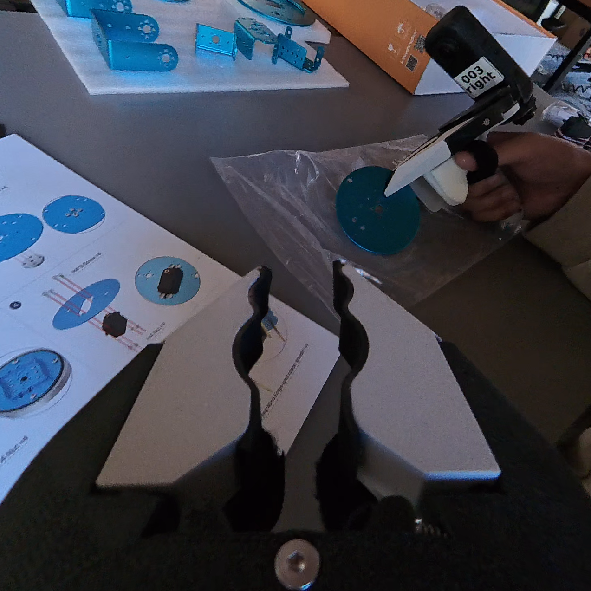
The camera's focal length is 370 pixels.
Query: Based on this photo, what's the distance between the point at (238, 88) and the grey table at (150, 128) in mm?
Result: 128 millimetres
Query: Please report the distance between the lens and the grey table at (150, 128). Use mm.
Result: 334 millimetres
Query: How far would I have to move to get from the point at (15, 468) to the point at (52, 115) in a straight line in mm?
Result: 272 millimetres
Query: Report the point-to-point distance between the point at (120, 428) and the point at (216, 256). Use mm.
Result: 206 millimetres
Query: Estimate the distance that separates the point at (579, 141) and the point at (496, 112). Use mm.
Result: 386 millimetres
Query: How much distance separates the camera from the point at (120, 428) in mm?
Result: 73 millimetres
